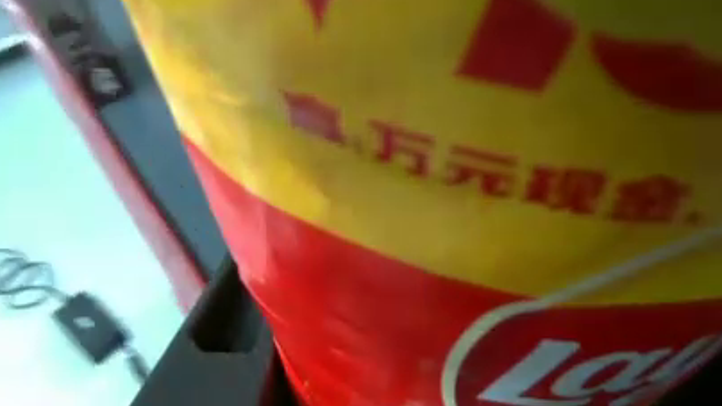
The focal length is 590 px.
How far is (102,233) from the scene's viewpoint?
171.1 centimetres

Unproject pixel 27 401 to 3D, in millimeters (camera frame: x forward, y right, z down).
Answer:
(1447, -782, 468)

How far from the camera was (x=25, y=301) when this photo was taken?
161.8 cm

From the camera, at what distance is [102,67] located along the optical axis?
53.2 cm

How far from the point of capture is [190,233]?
482 mm

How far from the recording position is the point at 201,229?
1.567ft

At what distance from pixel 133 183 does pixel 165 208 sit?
44 millimetres

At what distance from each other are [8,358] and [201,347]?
5.615 feet

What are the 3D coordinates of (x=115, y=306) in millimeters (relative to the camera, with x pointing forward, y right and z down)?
(1555, -625, 265)

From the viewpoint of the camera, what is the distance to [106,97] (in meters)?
0.55

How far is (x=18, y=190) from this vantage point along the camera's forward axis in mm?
1876

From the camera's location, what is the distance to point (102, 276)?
1.62 m

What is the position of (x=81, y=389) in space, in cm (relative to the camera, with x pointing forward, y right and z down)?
(143.9, -65.6, 43.9)

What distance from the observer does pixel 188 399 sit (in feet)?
0.26
